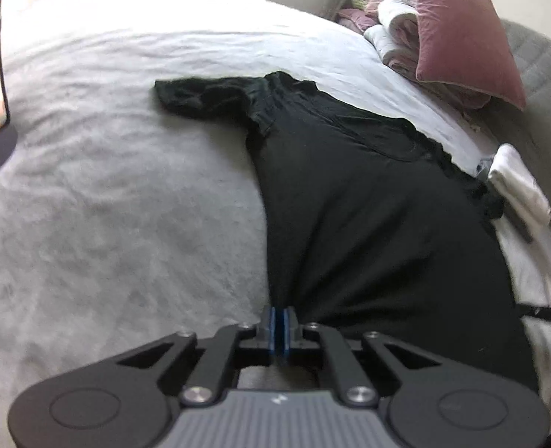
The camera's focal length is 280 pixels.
Which is at less depth: the black shirt at <375, 216> or the pink pillow at <464, 45>? Answer: the black shirt
What's the front-to-back distance from the spot at pixel <228, 118> to the spot at pixel <337, 108>, relative to the camera? Answer: 0.111 metres
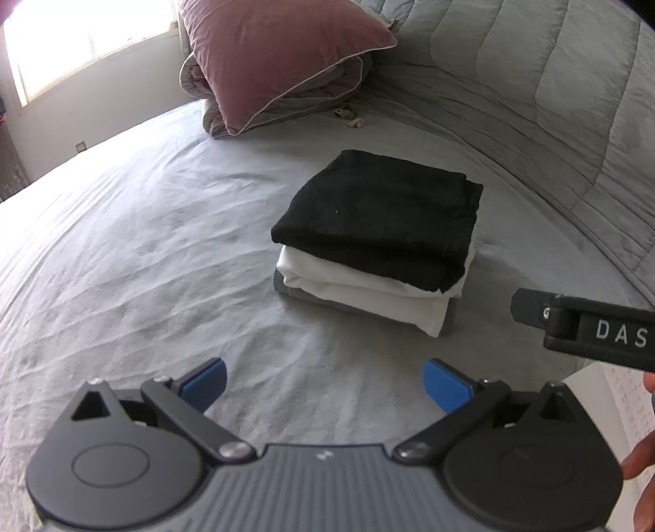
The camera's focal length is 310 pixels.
Which is at less depth: the mauve pillow at <278, 53> or the black garment at <381, 213>? Answer: the black garment
What's the front-to-back distance from the spot at pixel <320, 228> to the spot at pixel <167, 272>, relative to the camera? Answer: 0.118 metres
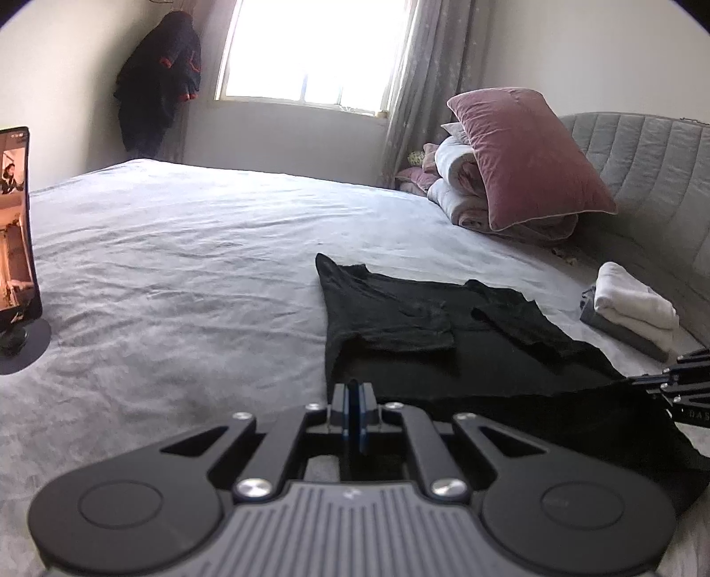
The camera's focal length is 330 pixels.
Which is at less depth: the plush pink pillow at <527, 155> or the bed at <177, 266>? Answer: the bed
What's the front-to-back distance from the spot at pixel <480, 140> to the spot at pixel <398, 104>, relative to the camera? Answer: 1.148 metres
